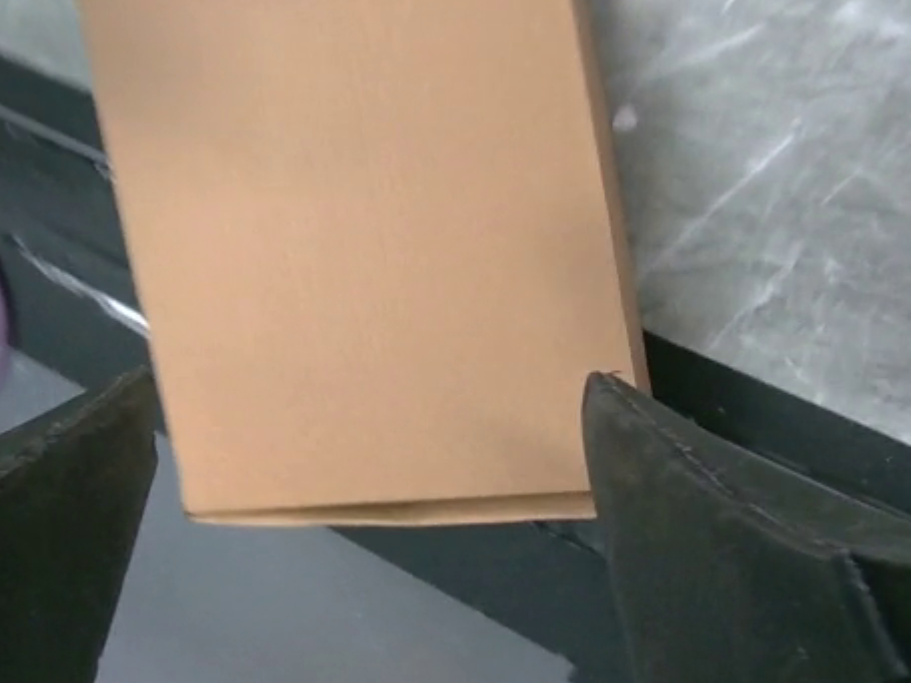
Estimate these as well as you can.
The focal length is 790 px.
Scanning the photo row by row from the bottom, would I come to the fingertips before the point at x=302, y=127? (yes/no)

Yes.

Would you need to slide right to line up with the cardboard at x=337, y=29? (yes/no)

No.

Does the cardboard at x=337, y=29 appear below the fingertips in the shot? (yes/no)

No.

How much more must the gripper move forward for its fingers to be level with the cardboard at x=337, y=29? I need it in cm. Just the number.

16.0

